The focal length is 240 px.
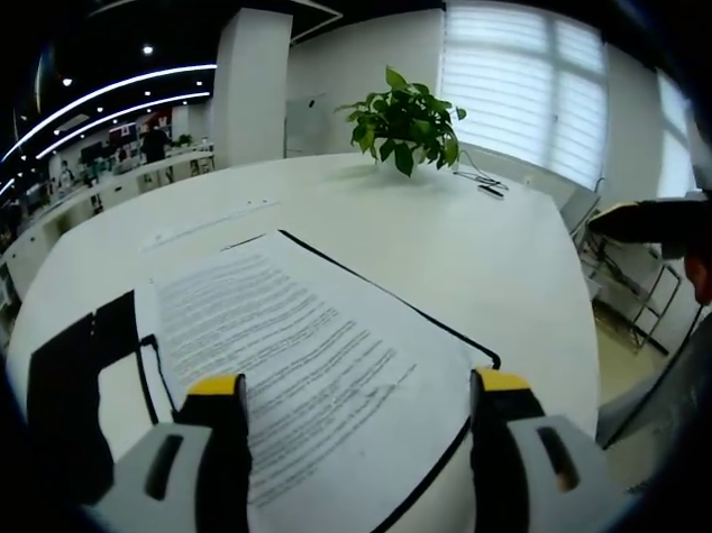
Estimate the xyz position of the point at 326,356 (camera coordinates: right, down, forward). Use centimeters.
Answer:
(-2.0, 6.1, 15.1)

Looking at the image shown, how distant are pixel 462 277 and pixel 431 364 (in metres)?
0.146

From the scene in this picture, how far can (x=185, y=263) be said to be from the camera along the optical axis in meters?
0.245

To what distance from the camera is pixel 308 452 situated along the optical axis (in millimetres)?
94

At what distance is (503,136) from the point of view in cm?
160.2

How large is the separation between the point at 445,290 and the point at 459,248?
4.60 inches

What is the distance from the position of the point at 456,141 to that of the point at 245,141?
2418 mm

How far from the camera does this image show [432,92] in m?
1.834

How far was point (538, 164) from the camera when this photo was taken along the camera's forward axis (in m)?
1.486

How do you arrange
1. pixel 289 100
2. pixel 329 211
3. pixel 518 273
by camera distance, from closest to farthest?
pixel 518 273
pixel 329 211
pixel 289 100

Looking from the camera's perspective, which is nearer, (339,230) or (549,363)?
(549,363)

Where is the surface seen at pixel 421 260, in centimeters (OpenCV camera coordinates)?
(8.1, -0.7, 28.5)

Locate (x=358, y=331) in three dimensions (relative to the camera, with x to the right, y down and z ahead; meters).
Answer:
(0.002, 0.048, 0.171)

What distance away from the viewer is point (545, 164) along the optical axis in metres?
1.439

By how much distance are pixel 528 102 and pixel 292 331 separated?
244.6 centimetres

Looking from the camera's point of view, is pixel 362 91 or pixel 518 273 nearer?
pixel 518 273

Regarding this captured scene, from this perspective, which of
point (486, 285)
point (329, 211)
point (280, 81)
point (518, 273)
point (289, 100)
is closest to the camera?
point (486, 285)

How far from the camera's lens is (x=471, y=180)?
3.019 feet

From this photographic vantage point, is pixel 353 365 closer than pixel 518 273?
Yes

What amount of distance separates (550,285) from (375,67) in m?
2.988

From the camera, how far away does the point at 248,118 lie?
6.727 ft

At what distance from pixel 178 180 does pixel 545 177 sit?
5.520 m

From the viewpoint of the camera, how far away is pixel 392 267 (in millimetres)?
269
